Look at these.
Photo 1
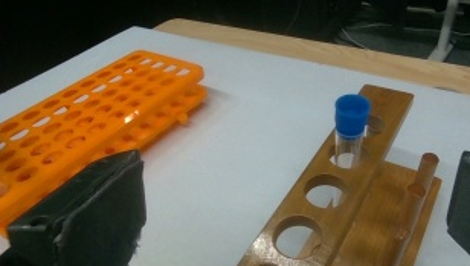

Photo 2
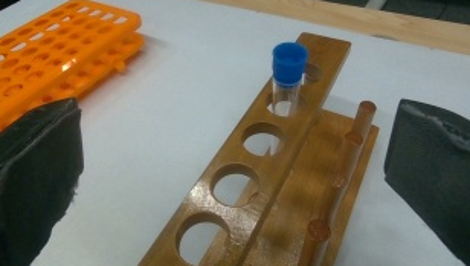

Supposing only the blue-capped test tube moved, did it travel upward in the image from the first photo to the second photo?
Yes

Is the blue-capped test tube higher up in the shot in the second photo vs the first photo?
Yes

